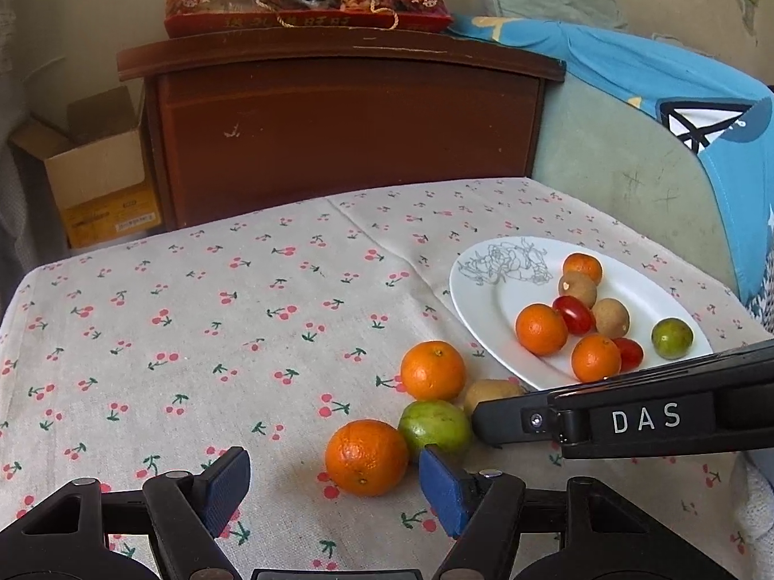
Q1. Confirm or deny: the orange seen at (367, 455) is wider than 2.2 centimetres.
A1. yes

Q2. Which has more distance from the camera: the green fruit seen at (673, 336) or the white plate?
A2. the white plate

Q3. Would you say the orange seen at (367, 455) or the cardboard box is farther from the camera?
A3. the cardboard box

